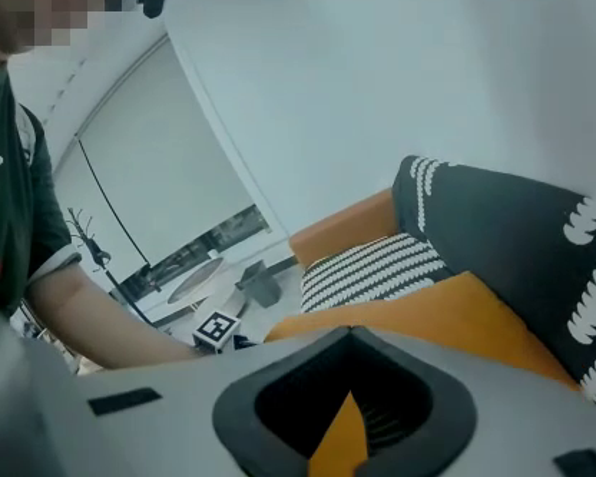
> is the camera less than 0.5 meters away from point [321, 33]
no
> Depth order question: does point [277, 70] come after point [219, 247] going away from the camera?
no
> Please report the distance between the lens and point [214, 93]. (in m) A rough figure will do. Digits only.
1.5
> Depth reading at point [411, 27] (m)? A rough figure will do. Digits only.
0.3
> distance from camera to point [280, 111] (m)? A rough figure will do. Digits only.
1.5
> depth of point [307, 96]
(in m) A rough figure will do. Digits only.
1.4
